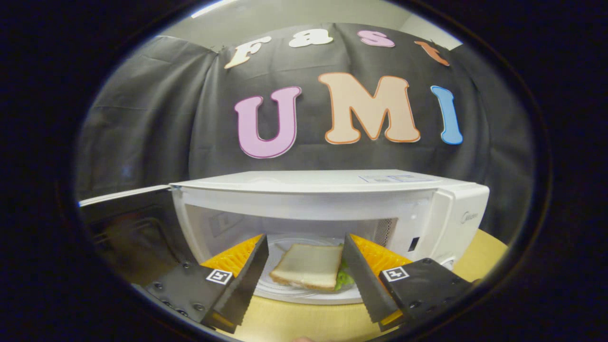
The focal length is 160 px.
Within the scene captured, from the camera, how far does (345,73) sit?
44.0cm

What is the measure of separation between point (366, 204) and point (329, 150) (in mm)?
387

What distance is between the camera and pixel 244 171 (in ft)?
1.801

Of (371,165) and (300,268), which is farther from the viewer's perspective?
(371,165)

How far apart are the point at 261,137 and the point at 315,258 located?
470 millimetres

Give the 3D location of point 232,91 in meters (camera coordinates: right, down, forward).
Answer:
(-0.340, -0.432, 0.539)

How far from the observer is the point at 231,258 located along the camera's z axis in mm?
93

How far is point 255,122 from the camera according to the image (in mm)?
524

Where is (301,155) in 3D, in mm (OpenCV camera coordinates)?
(-16, -73, 501)

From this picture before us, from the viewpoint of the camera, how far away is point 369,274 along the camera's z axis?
0.072 metres

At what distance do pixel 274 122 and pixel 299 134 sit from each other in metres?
0.112

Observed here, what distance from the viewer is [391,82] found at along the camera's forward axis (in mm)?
408

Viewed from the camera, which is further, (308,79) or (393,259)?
(308,79)

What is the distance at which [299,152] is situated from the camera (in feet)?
1.645

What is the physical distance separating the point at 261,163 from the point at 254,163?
33 mm

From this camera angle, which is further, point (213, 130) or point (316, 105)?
point (213, 130)

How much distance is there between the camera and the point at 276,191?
0.128 m
